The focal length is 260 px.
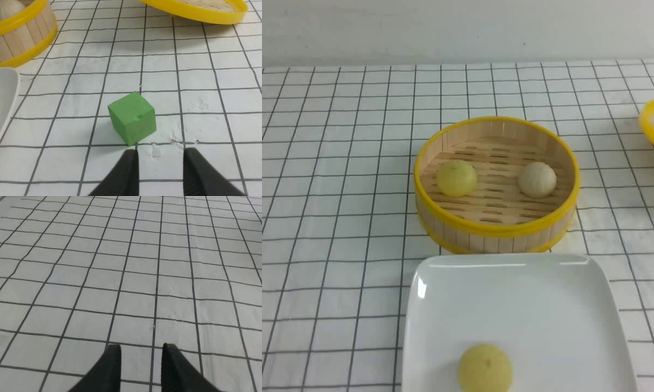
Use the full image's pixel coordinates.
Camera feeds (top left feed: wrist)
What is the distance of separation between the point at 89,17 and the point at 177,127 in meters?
0.314

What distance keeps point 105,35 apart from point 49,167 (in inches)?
9.99

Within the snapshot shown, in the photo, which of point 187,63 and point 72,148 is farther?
point 187,63

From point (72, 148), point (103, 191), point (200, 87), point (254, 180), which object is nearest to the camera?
point (103, 191)

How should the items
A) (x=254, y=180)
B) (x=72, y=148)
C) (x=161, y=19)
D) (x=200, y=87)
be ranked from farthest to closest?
(x=161, y=19) > (x=200, y=87) > (x=72, y=148) > (x=254, y=180)

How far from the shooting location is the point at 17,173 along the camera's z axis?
260 millimetres

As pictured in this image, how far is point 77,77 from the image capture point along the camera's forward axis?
0.364m

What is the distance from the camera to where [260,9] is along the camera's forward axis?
454 mm

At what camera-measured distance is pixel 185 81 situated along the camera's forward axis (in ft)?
1.090

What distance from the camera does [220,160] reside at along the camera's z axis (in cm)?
24.2

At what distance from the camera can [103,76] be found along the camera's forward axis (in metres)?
0.359

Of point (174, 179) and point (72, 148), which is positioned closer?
point (174, 179)

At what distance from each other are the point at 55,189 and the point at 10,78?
0.167 meters

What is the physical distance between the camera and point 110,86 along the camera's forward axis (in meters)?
0.342

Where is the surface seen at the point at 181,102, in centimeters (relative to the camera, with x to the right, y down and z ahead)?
(6.0, 0.5, 30.5)

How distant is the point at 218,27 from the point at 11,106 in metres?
0.328

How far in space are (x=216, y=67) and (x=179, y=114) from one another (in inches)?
4.00

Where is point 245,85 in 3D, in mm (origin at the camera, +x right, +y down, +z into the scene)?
(142, -16, 314)

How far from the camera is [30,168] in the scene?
0.862ft

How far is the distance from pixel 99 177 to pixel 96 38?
0.857 ft

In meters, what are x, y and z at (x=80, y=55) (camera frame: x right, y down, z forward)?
(-0.077, -0.065, 0.404)

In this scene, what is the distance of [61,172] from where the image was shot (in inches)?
10.03
